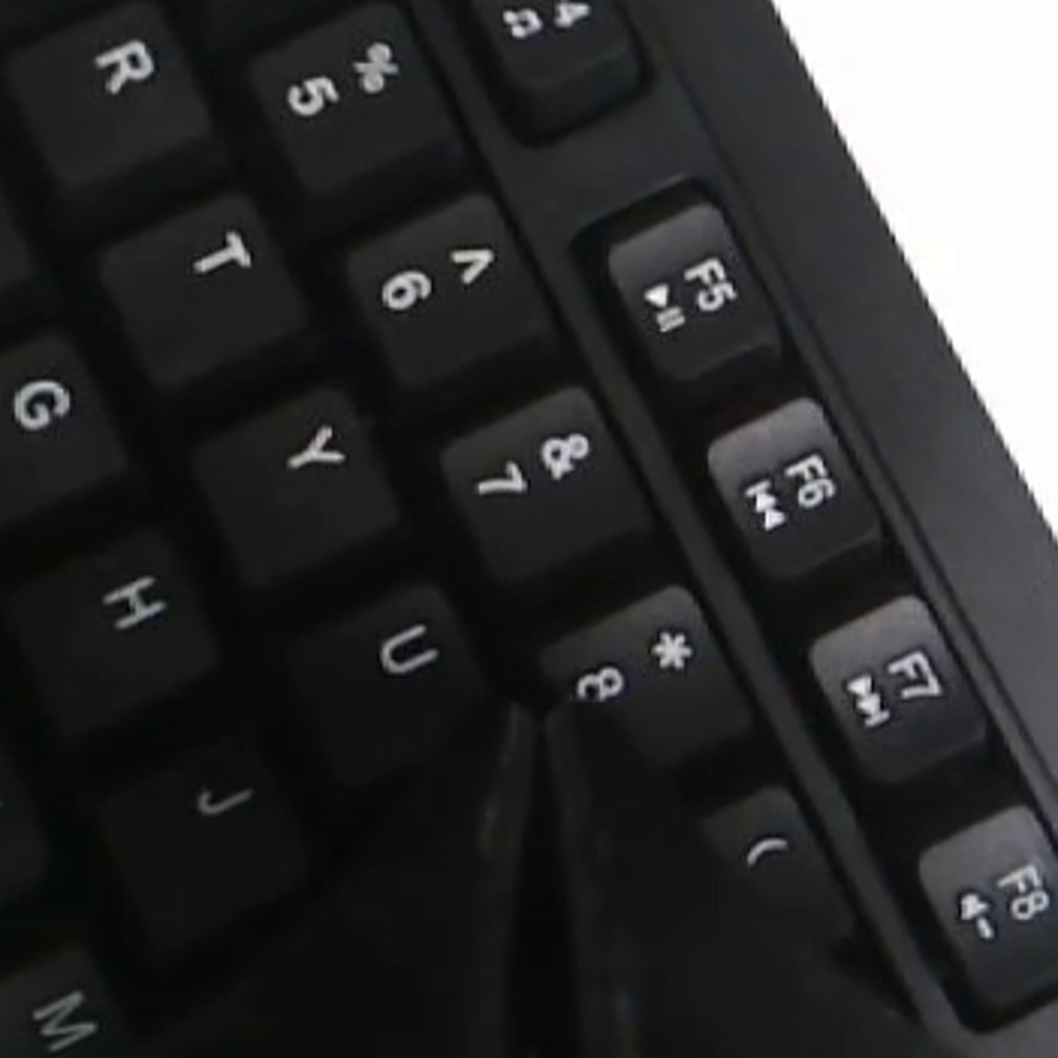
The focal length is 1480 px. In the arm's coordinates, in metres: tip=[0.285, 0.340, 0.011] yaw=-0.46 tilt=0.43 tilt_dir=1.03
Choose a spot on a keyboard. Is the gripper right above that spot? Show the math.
Keyboard: at (25, 414)
Spot straight below the gripper: (532, 875)
Offset right in the picture ≈ -0.045 m
Offset up in the picture ≈ 0.038 m
Picture right, in the arm's axes = (cos(yaw), sin(yaw)) = (cos(-0.46), sin(-0.46)) = (0.896, -0.444)
Picture up, in the arm's axes = (-sin(yaw), cos(yaw)) = (0.444, 0.896)
Move = offset right × picture right + offset up × picture up = -0.045 × (0.896, -0.444) + 0.038 × (0.444, 0.896) = (-0.023, 0.054) m
Goal = tip + move = (0.285, 0.340) + (-0.023, 0.054) = (0.262, 0.394) m
Distance to move = √((-0.023)² + 0.054²) = 0.059 m
Lined up (within 0.02 m)? 0.059 ≥ 0.02, so no
